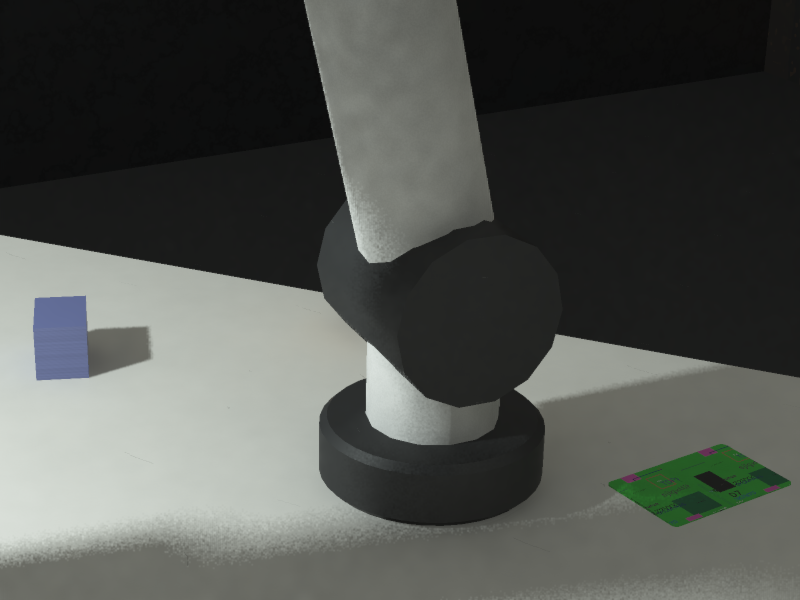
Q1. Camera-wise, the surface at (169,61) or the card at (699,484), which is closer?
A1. The card at (699,484) is in front.

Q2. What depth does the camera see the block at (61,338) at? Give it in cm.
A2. Maybe 102.0 cm.

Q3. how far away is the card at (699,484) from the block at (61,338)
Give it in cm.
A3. 37.8 cm

